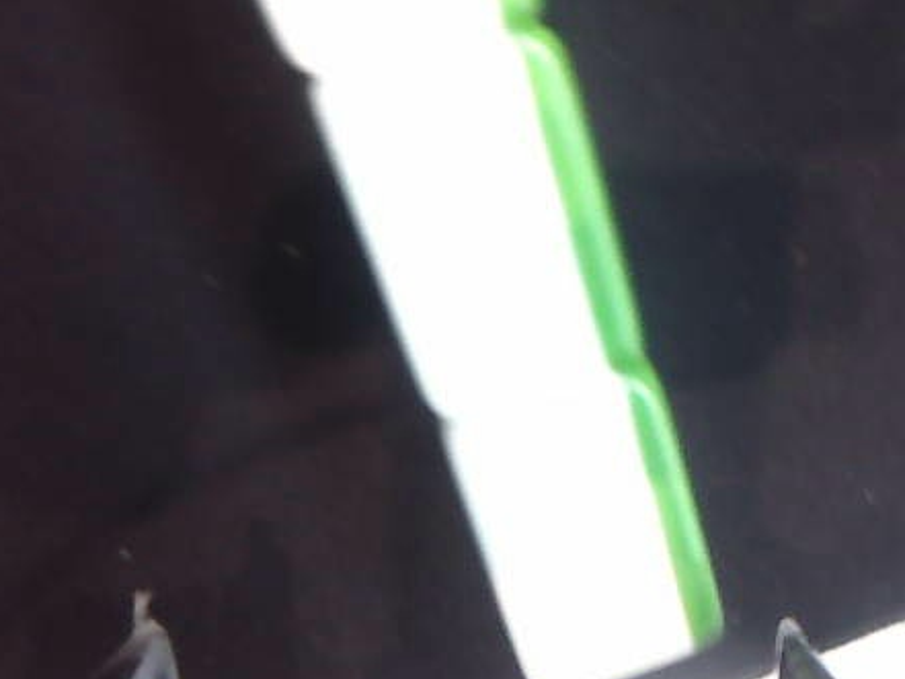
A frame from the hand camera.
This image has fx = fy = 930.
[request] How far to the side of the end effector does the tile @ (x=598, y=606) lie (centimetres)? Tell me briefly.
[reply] The arm's lateral step to align the jaws with the tile @ (x=598, y=606) is 1.3 cm right.
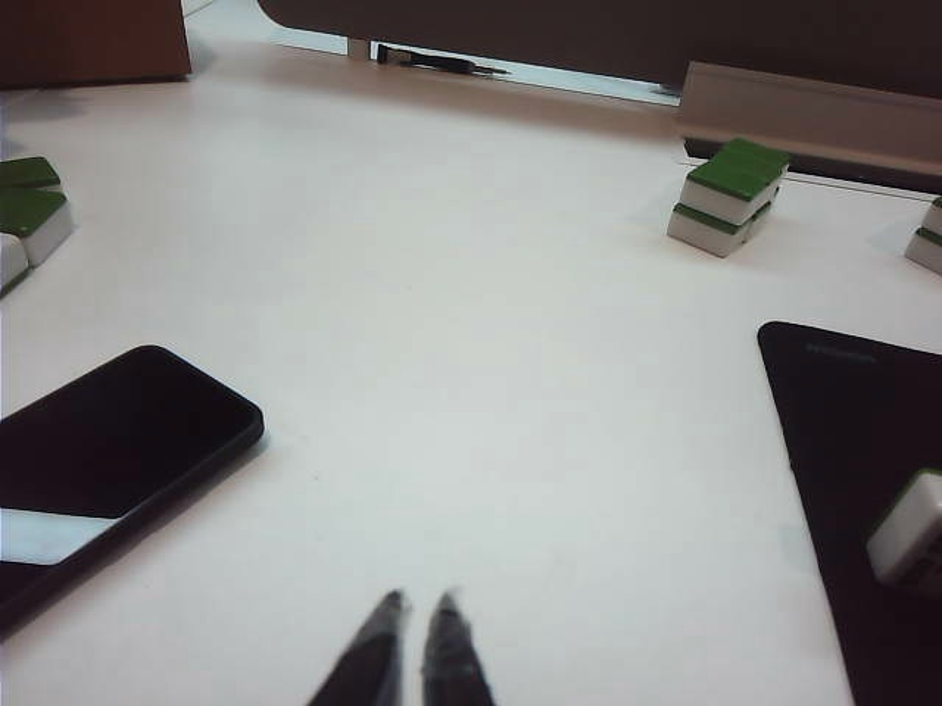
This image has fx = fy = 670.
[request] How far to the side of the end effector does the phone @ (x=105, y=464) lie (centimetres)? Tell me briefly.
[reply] The arm's lateral step to align the jaws with the phone @ (x=105, y=464) is 12.6 cm left.
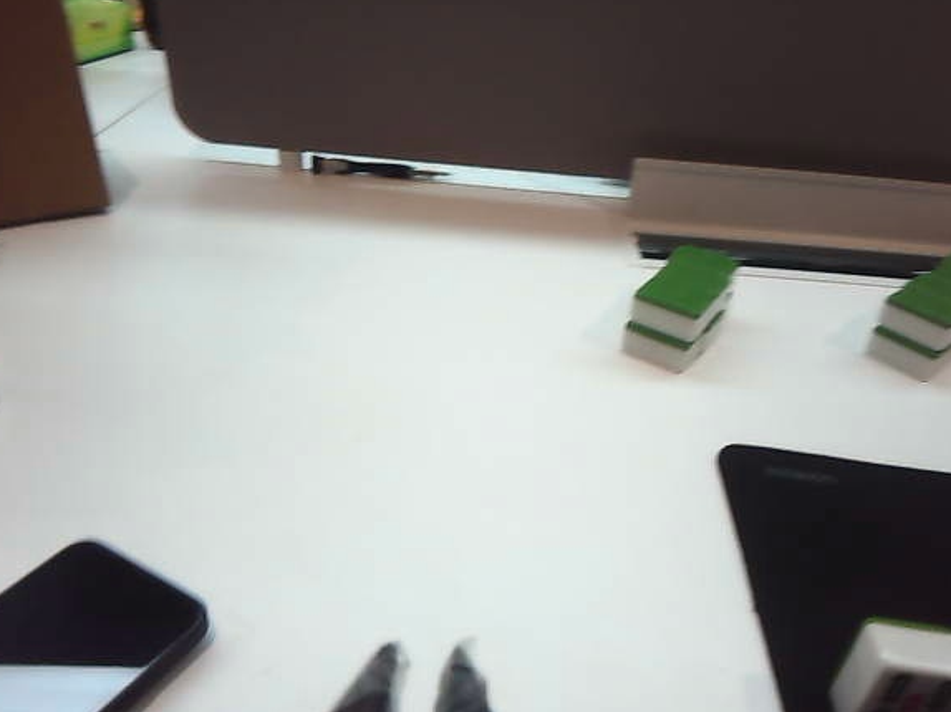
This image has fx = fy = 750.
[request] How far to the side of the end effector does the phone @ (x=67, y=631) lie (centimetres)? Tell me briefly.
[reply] The arm's lateral step to align the jaws with the phone @ (x=67, y=631) is 14.8 cm left.
